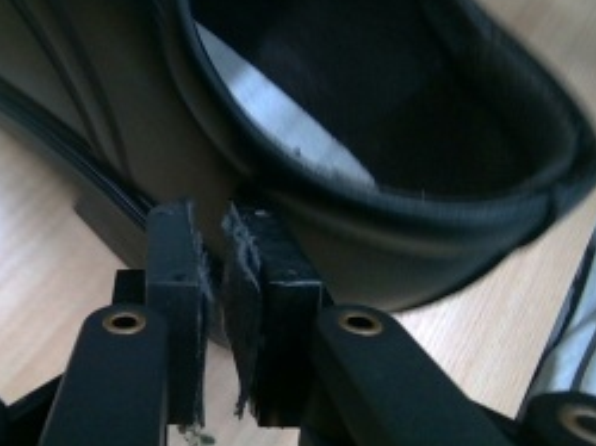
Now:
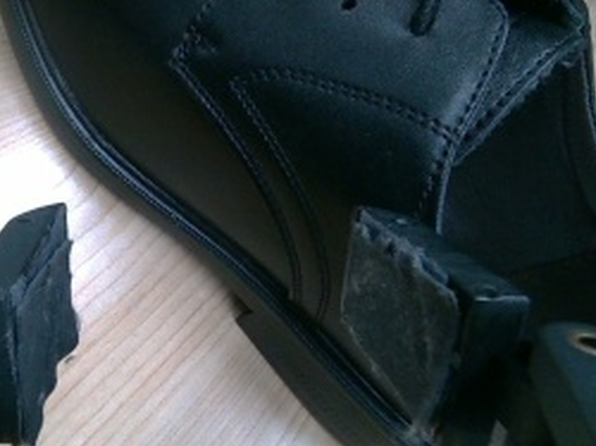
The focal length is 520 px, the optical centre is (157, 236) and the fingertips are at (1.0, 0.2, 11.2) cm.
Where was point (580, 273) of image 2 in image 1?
[431, 107]
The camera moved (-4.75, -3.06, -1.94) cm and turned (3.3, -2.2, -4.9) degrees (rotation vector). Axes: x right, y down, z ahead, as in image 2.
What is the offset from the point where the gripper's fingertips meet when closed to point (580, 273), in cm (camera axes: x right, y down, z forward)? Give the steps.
In image 1: (431, 107)
Lens distortion: small
Corrected for the turn = (431, 107) rotated by (-3.3, 2.2, 4.9) degrees = (463, 161)
Disparity in x = 463 - 580 = -117 px
Pixels from centre = 463 - 157 = 306 px
Depth = (focal length × move right - pixels from centre × move ahead) / disparity = (520 × (-4.75) - 306 × (-1.94)) / (-117) = (-2470 - (-593.64)) / (-117) = -1876.36 / (-117) = 16.0 cm
Right of the camera ≈ 13.2 cm
Down from the camera ≈ 1.2 cm
From the fingertips = (right, down, depth) - fingertips = (13.2, 1.2, 16.0) - (1.0, 0.2, 11.2) = (12.2, 1.0, 4.8) cm
Between the fingers? no
